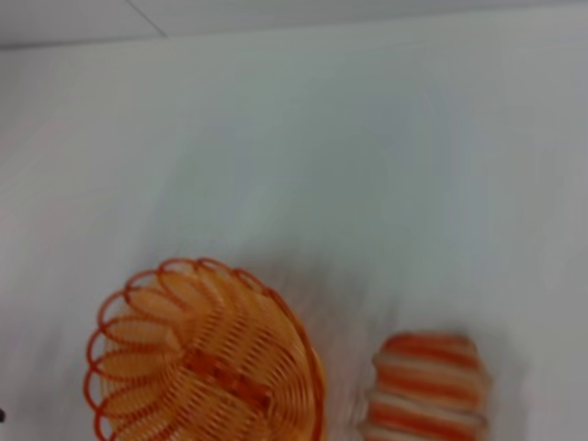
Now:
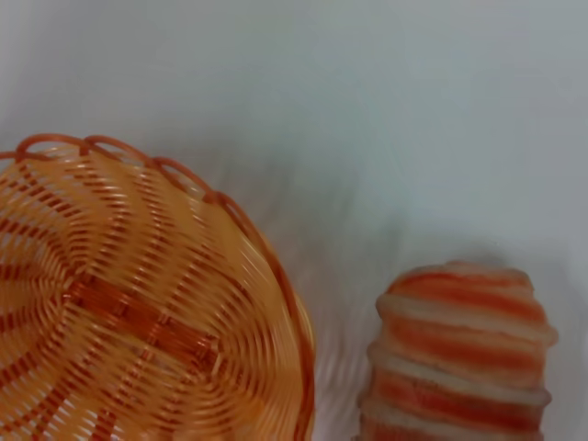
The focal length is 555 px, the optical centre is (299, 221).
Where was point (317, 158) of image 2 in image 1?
[341, 267]
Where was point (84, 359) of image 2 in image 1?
[188, 405]
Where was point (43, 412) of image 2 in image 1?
[161, 439]
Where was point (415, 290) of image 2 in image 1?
[392, 348]
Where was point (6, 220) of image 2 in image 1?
[148, 314]
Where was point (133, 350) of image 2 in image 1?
[220, 398]
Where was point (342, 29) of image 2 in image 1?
[358, 185]
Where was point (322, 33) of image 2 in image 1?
[346, 188]
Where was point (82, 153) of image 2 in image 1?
[194, 269]
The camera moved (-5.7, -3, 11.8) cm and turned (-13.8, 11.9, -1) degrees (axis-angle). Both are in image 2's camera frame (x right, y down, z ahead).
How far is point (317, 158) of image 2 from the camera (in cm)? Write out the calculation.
In image 1: (341, 267)
Lens distortion: small
With the camera's turn undone = (341, 267) rotated by (13.8, -11.9, 1) degrees = (225, 132)
Disparity in x = 225 - 317 = -92 px
Pixels from centre = 225 - 299 = -74 px
Depth = (focal length * move right - pixels from centre * move ahead) / disparity = (555 * (-5.7) - (-74) * 11.8) / (-92) = (-3163.5 - (-873.2)) / (-92) = -2290.3 / (-92) = 24.9 cm
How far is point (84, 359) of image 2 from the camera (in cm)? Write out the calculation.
In image 1: (188, 405)
Lens distortion: small
With the camera's turn undone = (188, 405) rotated by (13.8, -11.9, 1) degrees = (67, 269)
Disparity in y = 269 - 359 = -90 px
Pixels from centre = 269 - 221 = 48 px
Depth = (focal length * move down - pixels from centre * move ahead) / disparity = (555 * (-3) - 48 * 11.8) / (-90) = (-1665 - 566.4) / (-90) = -2231.4 / (-90) = 24.8 cm
